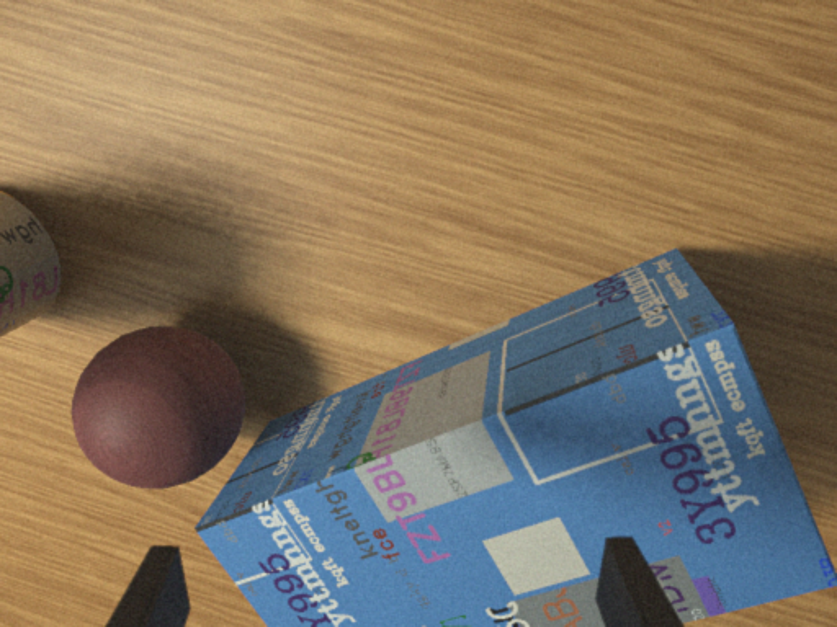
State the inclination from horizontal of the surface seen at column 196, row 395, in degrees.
About 63°
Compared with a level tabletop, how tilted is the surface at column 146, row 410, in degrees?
About 35°
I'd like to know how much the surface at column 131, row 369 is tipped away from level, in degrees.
About 54°
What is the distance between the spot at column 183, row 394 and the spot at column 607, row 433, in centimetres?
About 13.0cm
